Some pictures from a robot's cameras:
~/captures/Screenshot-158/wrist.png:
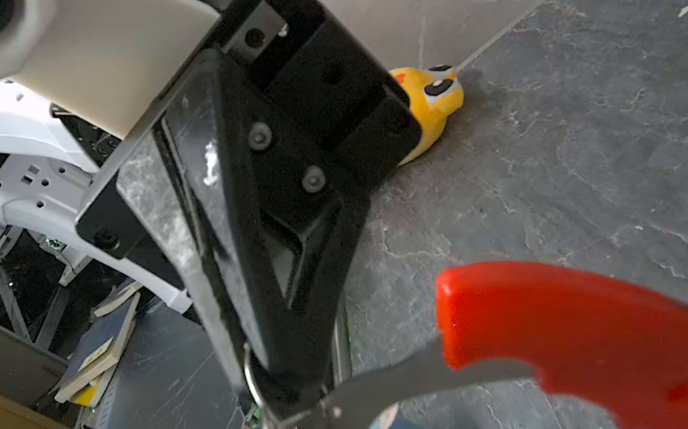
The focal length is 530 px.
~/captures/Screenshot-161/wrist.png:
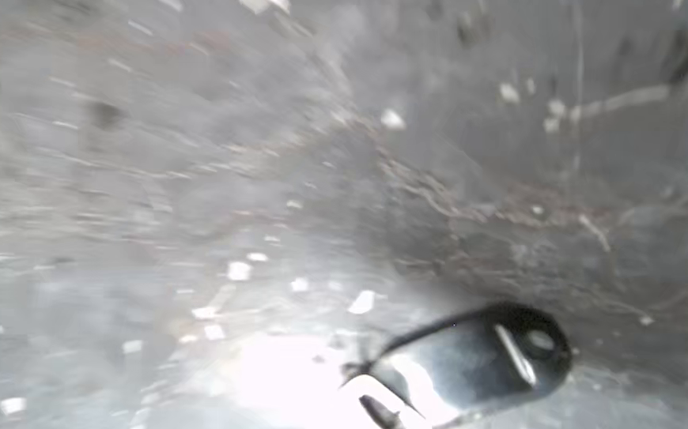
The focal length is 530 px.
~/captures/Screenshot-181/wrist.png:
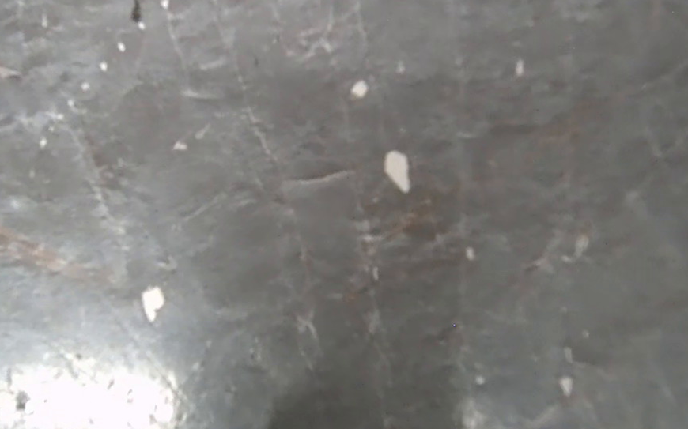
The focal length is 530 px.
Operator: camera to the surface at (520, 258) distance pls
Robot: I'd say 9.9 centimetres.
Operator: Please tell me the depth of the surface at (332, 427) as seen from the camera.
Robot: It's roughly 10.2 centimetres from the lens.
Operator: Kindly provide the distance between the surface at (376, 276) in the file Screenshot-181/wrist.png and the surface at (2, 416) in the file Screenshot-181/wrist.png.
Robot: Roughly 7.8 centimetres in a straight line.
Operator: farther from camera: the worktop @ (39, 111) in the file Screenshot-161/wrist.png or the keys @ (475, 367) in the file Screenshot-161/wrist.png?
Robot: That would be the worktop.
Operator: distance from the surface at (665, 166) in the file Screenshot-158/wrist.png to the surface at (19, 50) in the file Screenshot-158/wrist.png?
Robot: Looks like 41.6 centimetres.
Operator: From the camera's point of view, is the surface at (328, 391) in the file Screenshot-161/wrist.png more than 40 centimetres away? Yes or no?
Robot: No
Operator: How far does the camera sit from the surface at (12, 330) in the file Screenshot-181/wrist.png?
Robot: 9.6 centimetres from the camera.
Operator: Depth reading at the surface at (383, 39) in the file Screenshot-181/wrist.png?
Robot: It's roughly 9.1 centimetres from the lens.
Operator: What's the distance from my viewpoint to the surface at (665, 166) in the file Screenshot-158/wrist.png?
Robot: 40.6 centimetres or so.
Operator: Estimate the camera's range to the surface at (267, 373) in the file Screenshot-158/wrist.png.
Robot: 10.4 centimetres from the camera.
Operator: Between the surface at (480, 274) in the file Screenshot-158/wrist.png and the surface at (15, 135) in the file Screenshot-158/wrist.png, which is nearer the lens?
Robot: That would be the surface at (480, 274) in the file Screenshot-158/wrist.png.
